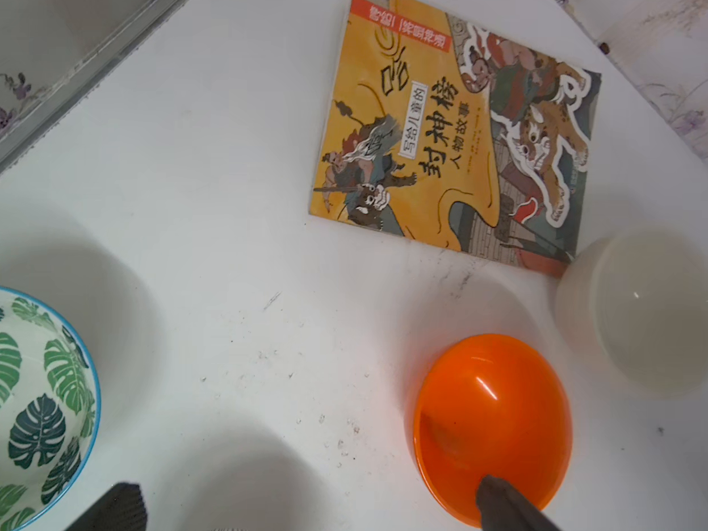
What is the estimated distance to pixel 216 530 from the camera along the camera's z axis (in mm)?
242

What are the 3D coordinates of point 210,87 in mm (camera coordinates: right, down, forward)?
(-109, -124, 281)

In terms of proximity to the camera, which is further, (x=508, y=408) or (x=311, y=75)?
(x=311, y=75)

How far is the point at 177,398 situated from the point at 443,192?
247 millimetres

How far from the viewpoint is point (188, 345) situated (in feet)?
0.828

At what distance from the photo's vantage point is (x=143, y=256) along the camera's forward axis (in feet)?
0.825

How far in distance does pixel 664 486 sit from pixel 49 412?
0.479m

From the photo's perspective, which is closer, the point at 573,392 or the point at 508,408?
the point at 508,408

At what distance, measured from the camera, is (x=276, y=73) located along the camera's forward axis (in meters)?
0.297

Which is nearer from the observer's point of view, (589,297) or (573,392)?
(589,297)

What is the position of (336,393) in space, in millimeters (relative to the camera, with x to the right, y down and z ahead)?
(-14, 88, 278)

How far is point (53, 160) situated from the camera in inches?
9.53

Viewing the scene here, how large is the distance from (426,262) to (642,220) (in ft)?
0.720

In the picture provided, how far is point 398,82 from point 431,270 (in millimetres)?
140

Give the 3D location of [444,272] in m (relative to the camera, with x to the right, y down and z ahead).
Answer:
(0.071, 0.006, 0.317)

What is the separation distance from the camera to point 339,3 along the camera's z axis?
32.1 centimetres

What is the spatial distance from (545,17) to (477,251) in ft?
0.735

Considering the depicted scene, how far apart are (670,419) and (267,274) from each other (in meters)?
0.369

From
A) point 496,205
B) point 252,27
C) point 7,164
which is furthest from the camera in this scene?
point 496,205

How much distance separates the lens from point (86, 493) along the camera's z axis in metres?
0.222

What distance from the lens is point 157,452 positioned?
9.36 inches

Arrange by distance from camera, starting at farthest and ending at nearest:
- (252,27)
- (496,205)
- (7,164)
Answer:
1. (496,205)
2. (252,27)
3. (7,164)

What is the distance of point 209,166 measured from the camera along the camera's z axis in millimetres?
273
